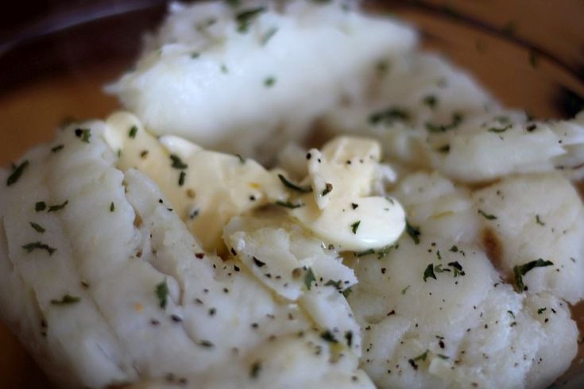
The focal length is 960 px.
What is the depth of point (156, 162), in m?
0.13
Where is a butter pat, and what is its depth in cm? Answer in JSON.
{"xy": [195, 177], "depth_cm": 13.3}
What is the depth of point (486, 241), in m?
0.13
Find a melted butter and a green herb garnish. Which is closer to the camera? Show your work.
Melted butter: at (260, 186), depth ≈ 13.3 cm
Green herb garnish: at (388, 116), depth ≈ 15.6 cm
Compare the depths: 13.3 < 15.6
Answer: melted butter
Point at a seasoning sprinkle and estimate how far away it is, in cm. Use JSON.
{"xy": [527, 268], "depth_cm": 12.7}
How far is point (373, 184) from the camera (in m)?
0.13
